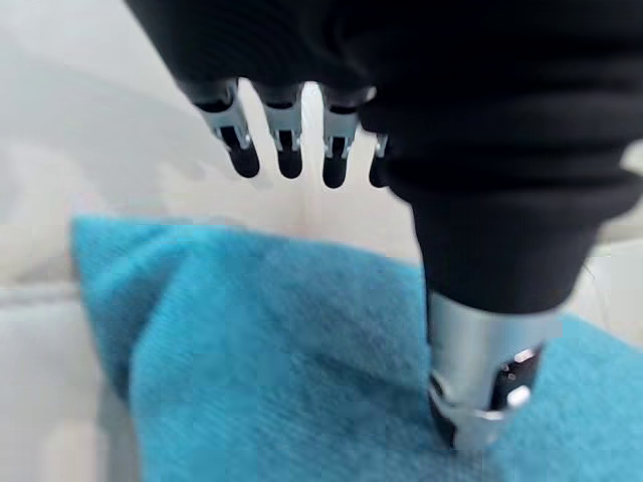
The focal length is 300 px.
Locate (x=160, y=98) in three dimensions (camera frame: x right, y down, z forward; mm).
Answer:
(-89, -79, 159)

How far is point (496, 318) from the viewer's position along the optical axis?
62 millimetres

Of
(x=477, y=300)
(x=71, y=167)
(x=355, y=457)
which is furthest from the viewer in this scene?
(x=71, y=167)

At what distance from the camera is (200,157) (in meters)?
0.171

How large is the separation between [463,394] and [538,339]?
0.023 meters

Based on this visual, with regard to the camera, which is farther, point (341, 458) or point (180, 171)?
point (180, 171)

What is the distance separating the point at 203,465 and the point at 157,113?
0.160 metres

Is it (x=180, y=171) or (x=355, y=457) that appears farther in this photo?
(x=180, y=171)

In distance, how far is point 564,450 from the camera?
0.097 metres

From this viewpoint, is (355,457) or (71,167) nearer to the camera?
(355,457)

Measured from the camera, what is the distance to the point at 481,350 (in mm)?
67

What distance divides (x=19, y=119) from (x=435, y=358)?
0.183m

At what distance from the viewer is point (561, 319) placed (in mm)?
136

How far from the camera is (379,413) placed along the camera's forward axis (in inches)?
4.11

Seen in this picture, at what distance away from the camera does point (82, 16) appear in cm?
13.5

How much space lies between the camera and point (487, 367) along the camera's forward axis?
68 mm

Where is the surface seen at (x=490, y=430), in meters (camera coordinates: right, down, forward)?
(0.043, 0.048, 0.082)

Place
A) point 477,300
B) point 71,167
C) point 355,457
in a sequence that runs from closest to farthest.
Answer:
point 477,300
point 355,457
point 71,167

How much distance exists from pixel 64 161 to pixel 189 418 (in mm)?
123

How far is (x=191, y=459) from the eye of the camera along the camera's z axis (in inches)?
4.03

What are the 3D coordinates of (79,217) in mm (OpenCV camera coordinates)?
(-113, -15, 137)

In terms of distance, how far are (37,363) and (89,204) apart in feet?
0.225

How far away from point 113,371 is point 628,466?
0.191m
